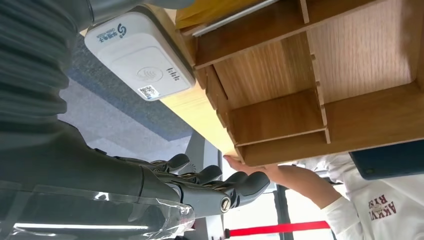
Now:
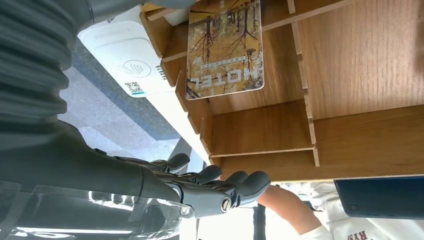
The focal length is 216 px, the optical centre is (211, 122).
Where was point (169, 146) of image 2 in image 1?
[181, 145]
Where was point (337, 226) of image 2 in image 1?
[357, 195]
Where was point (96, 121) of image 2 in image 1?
[108, 132]
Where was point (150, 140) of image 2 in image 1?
[163, 141]
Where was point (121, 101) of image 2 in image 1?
[128, 108]
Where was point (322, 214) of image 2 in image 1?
[341, 186]
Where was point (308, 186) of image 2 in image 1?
[324, 160]
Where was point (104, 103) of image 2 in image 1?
[113, 113]
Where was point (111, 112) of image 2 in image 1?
[120, 120]
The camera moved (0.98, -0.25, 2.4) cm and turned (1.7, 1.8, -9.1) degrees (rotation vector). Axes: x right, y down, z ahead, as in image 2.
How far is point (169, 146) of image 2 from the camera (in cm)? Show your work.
Same point in image 1: (181, 145)
Lens distortion: small
Corrected for the turn = (181, 145) rotated by (-1.7, -1.8, 9.1) degrees = (170, 146)
Shift in x = 170 - 169 = 1 px, too small to triangulate
Depth by eye ≈ 205.4 cm
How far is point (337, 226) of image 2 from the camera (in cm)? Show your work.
Same point in image 1: (357, 195)
Lens distortion: small
Corrected for the turn = (357, 195) rotated by (-1.7, -1.8, 9.1) degrees = (335, 222)
Shift in y = 222 - 226 = -4 px, too small to triangulate
Depth by eye ≈ 68.7 cm
